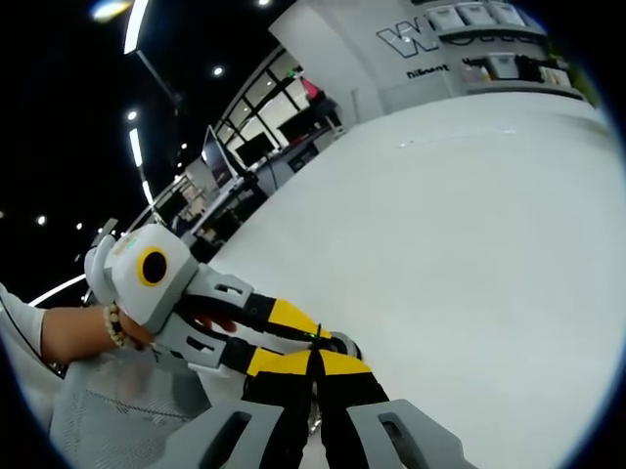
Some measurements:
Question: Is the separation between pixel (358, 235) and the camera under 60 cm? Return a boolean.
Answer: true

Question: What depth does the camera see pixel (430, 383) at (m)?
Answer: around 0.095 m

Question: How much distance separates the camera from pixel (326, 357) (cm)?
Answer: around 9.5 cm

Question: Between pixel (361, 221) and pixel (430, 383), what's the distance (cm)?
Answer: around 21.6 cm

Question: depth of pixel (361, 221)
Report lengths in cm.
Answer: around 27.2 cm

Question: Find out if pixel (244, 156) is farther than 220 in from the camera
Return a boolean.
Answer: false

